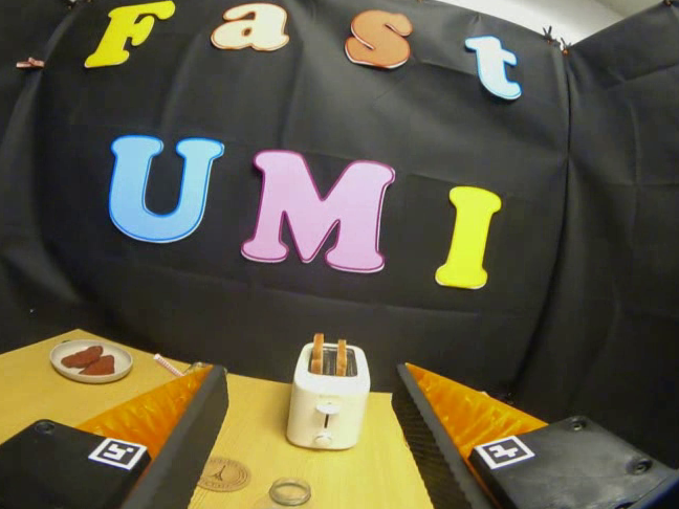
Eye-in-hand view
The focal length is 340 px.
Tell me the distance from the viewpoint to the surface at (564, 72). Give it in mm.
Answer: 854 mm
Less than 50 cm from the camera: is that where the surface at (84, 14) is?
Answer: no
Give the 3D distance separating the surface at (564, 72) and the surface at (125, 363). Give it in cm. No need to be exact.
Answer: 166 cm
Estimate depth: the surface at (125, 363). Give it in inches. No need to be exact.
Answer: 25 in
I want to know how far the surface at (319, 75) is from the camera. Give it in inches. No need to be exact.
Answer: 31 in
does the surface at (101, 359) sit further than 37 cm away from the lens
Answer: yes
